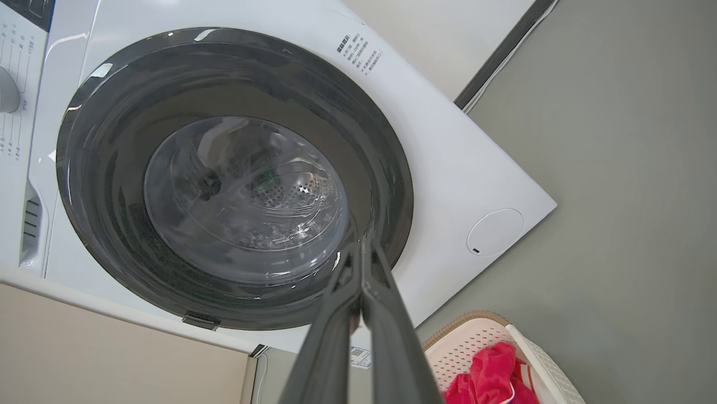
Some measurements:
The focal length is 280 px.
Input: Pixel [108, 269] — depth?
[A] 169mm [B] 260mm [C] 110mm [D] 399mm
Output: [D] 399mm
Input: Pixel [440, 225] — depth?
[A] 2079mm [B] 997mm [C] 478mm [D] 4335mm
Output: [C] 478mm
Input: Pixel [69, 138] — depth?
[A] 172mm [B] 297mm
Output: [B] 297mm
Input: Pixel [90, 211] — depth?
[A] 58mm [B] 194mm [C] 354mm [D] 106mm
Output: [C] 354mm
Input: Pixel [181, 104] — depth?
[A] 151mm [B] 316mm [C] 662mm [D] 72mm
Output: [B] 316mm
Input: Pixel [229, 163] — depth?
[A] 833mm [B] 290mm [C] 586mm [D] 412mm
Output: [D] 412mm
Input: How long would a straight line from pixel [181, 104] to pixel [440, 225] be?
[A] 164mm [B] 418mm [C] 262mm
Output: [B] 418mm
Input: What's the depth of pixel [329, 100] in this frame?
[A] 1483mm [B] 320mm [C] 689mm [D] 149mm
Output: [B] 320mm
